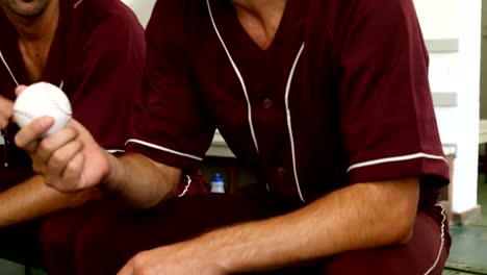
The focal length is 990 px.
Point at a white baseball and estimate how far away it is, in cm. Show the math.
Location: (43, 105)
Opposite edges: (15, 103), (70, 107)
Size in pixels = sqrt((70 - 15)^2 + (107 - 103)^2) = 55 px
Actual size: about 7.3 cm
Depth = focal length * actual size / size in pixels = 990 * 7.3 / 55 = 131.4 cm
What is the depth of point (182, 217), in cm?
157.2
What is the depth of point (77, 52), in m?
1.87
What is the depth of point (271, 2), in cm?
150.1
